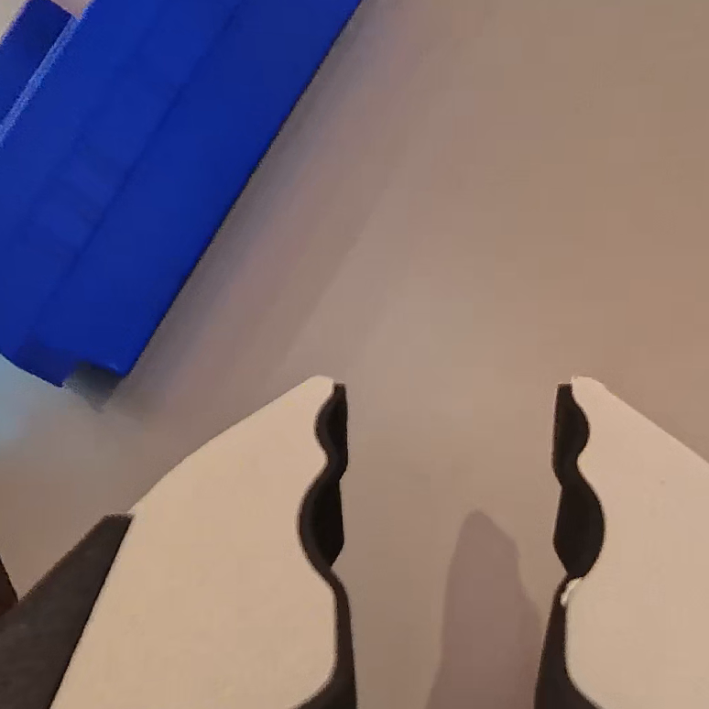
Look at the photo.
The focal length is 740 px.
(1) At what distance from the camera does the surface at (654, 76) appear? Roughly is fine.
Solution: 23 centimetres.
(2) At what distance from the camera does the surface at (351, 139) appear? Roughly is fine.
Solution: 36 centimetres.
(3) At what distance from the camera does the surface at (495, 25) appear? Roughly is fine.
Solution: 32 centimetres.
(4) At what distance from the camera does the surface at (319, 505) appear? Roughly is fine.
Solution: 10 centimetres.
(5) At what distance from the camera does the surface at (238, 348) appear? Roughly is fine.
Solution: 34 centimetres.
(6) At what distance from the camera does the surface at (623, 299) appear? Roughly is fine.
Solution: 20 centimetres.
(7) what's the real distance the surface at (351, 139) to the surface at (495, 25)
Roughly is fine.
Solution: 8 centimetres.
